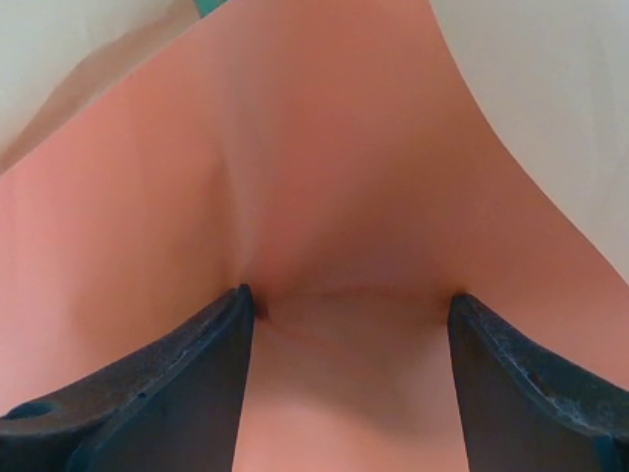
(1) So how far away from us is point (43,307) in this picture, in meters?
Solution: 0.143 m from the camera.
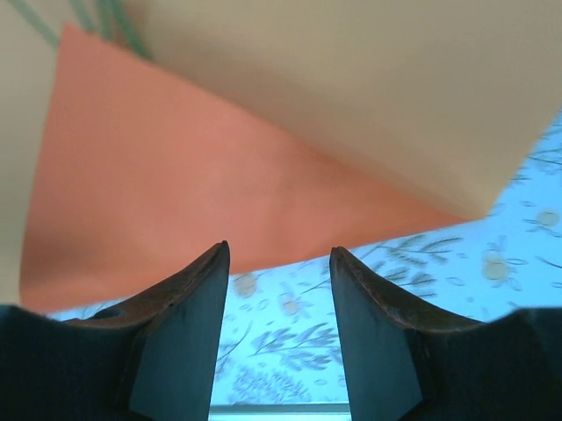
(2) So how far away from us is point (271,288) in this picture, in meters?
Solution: 0.257 m from the camera.
